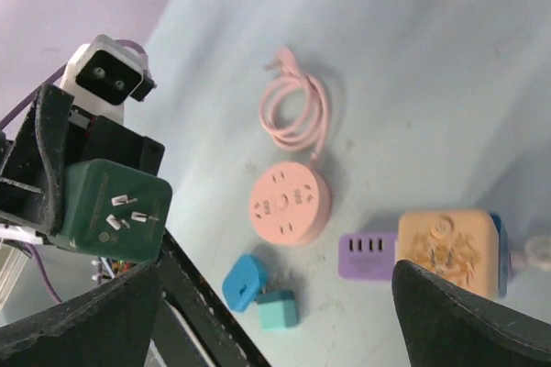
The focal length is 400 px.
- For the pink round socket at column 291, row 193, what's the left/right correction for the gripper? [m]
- right: 0.018 meters
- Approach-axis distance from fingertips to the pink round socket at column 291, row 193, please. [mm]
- 241 millimeters
